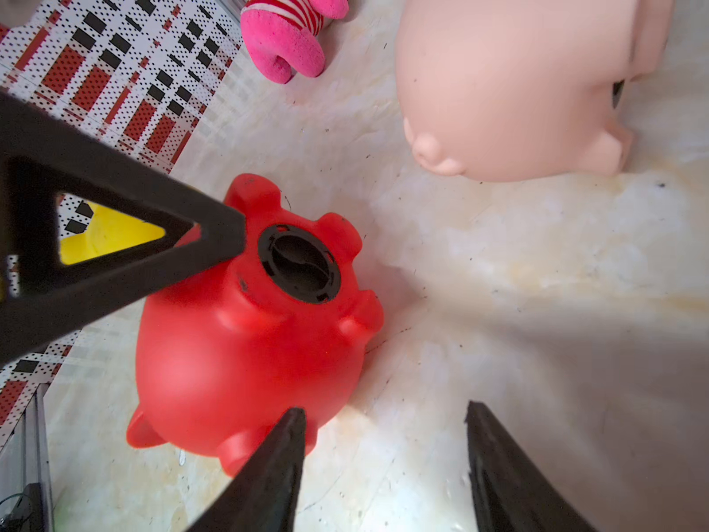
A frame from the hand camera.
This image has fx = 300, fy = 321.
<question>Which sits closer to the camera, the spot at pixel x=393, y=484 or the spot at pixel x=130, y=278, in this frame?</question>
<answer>spot at pixel x=130, y=278</answer>
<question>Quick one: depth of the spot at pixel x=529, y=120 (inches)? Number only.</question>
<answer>4.0</answer>
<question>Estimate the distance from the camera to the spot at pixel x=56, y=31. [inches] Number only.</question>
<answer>19.3</answer>
